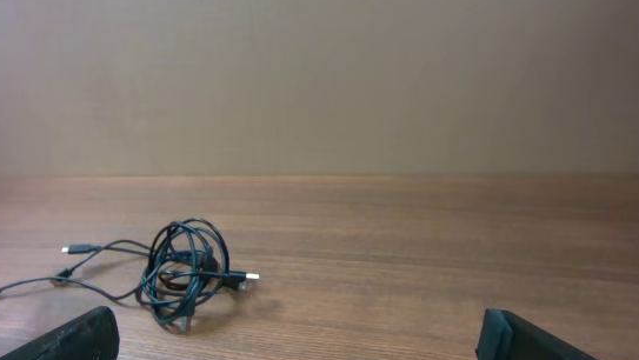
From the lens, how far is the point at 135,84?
0.634m

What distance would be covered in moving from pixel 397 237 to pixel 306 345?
0.187m

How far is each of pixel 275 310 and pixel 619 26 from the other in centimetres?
53.0

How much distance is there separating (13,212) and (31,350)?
0.715 meters

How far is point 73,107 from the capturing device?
2.219 feet

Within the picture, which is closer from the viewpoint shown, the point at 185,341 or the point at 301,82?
the point at 185,341

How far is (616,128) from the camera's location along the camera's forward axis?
537mm

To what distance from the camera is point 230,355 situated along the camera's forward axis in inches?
12.36

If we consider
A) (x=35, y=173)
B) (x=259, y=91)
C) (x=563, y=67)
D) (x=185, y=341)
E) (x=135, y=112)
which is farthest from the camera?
(x=35, y=173)

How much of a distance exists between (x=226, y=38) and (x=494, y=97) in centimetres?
39.9

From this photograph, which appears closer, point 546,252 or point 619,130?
point 546,252

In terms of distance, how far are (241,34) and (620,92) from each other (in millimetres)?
524

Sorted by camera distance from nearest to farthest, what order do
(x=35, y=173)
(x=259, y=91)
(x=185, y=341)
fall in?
(x=185, y=341) → (x=259, y=91) → (x=35, y=173)

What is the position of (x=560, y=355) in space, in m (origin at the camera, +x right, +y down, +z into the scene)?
(0.044, 0.032, 0.070)

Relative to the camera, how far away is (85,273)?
1.437 ft

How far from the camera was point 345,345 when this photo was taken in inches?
12.46

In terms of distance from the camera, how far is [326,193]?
0.580 m

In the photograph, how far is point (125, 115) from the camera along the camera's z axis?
664 millimetres

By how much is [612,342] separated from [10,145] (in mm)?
981

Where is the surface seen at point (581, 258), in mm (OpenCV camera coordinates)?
(268, 80, 396)

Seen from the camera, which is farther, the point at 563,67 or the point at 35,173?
the point at 35,173

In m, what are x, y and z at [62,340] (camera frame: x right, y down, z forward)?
(-0.050, 0.031, 0.071)

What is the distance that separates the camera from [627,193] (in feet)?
1.666
